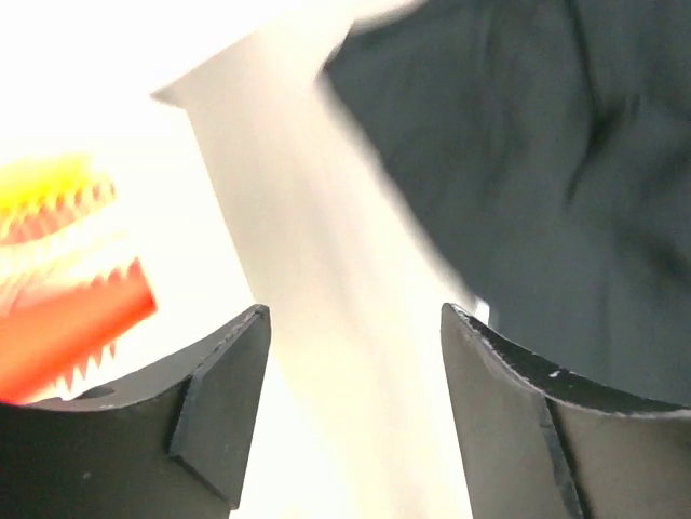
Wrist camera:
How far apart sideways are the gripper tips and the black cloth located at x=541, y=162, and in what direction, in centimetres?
13.2 to the right
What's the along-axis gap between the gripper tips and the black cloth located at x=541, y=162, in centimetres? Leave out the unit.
16.4
